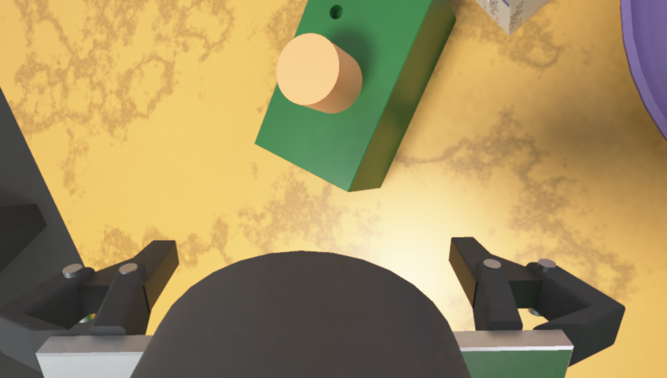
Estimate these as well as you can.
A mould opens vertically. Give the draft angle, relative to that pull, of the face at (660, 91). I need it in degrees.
48 deg.

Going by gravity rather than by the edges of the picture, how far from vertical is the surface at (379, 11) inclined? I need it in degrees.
90 deg.

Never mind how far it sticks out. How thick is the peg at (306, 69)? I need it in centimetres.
3 centimeters.

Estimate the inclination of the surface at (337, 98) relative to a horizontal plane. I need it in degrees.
90 deg.

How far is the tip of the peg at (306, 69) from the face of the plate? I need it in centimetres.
3 centimeters.

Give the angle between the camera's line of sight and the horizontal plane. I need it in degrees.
67 deg.

